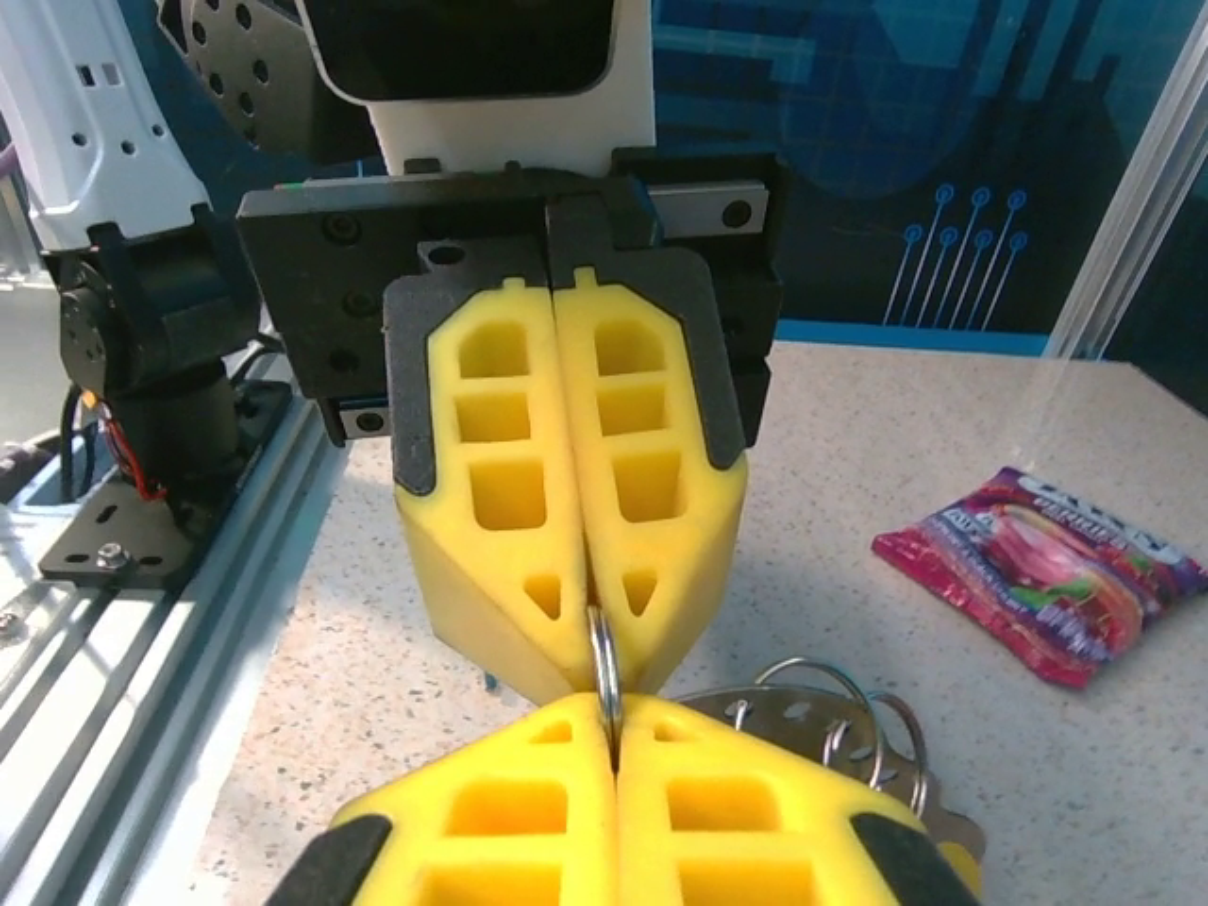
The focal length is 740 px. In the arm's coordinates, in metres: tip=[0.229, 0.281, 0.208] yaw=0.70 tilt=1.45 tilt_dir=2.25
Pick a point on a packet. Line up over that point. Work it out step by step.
Packet: pixel (1067, 584)
Where the gripper would land: (617, 735)
Error right in the picture ≈ 0.263 m
Error up in the picture ≈ 0.233 m
Picture right, in the arm's axes = (cos(yaw), sin(yaw)) = (cos(0.70), sin(0.70)) = (0.765, 0.644)
Picture up, in the arm's axes = (-sin(yaw), cos(yaw)) = (-0.644, 0.765)
Move = error right × picture right + error up × picture up = 0.263 × (0.765, 0.644) + 0.233 × (-0.644, 0.765) = (0.051, 0.348) m
Target = tip + move = (0.229, 0.281) + (0.051, 0.348) = (0.280, 0.629) m
Distance to move = √(0.051² + 0.348²) = 0.352 m
Lined up to begin with (within 0.02 m)? 0.352 ≥ 0.02, so no
